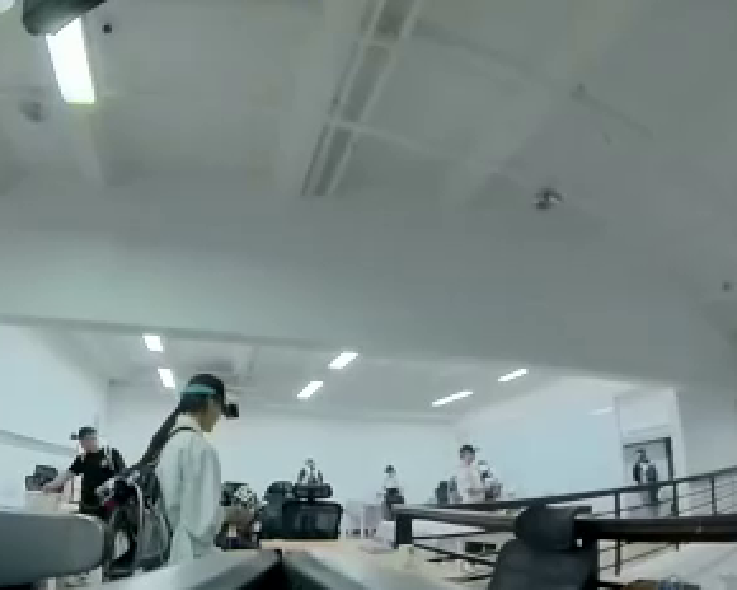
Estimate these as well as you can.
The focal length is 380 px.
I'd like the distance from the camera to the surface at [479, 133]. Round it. Roughly 118 in.
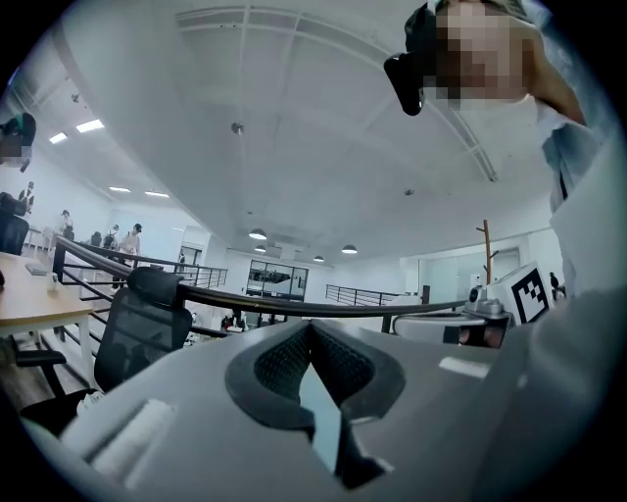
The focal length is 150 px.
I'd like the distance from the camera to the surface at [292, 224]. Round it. Roughly 239 in.
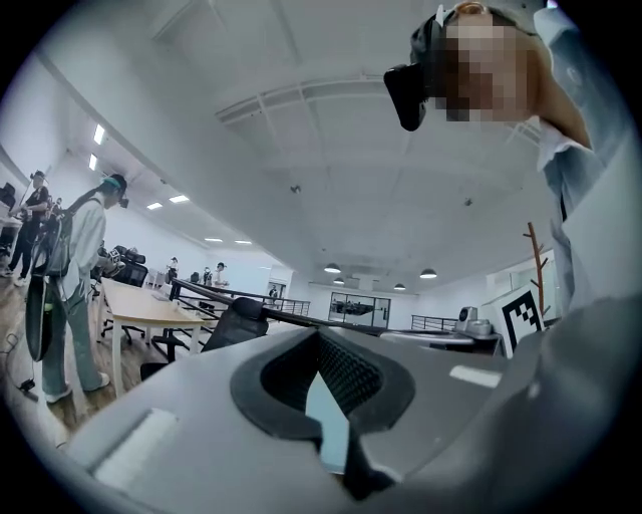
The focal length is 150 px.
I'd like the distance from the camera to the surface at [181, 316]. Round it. Roughly 42 in.
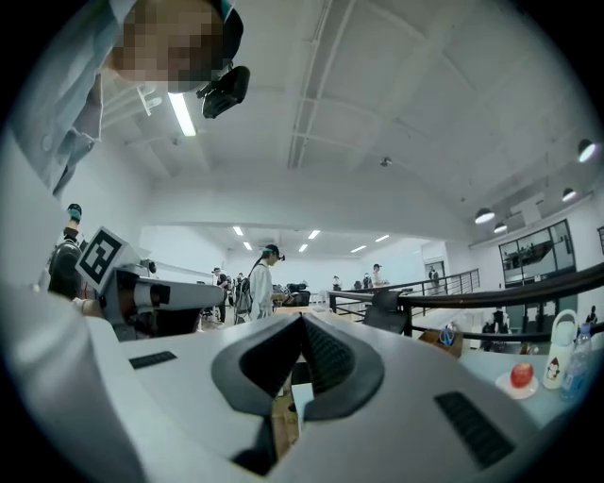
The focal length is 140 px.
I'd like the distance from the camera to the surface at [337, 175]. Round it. Roughly 113 in.
